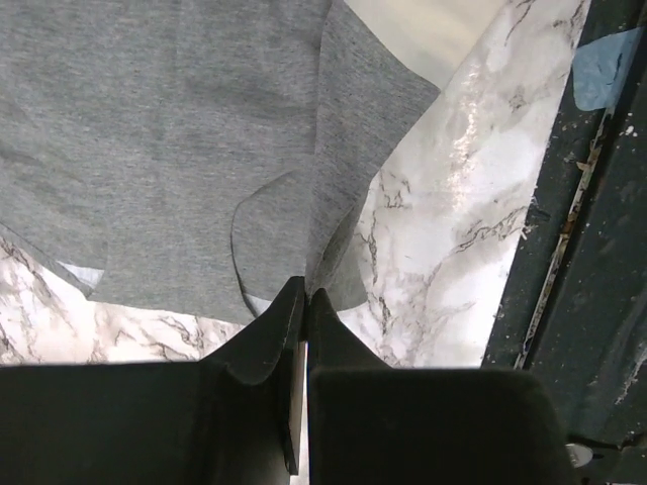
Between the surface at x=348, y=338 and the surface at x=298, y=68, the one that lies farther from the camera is the surface at x=298, y=68.
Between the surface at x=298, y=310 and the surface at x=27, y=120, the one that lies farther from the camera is the surface at x=27, y=120.
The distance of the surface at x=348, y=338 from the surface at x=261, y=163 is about 13.2 centimetres.
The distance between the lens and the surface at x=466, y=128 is 18.7 centimetres.
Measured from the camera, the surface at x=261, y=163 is 20.5 centimetres away.
